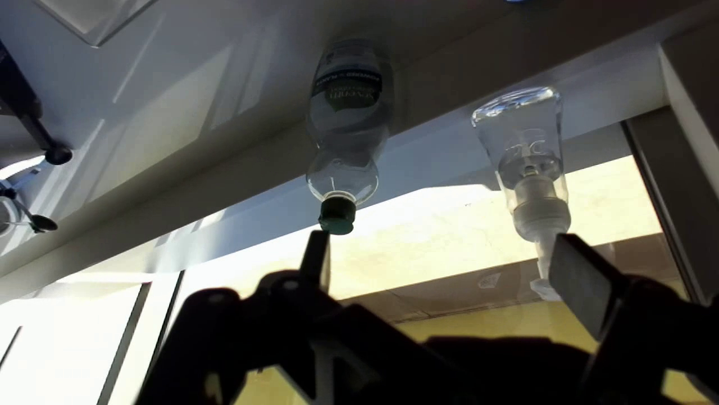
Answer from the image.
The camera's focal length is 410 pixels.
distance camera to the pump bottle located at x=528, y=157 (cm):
35
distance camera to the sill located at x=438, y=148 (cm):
44
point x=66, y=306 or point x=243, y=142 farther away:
point x=66, y=306
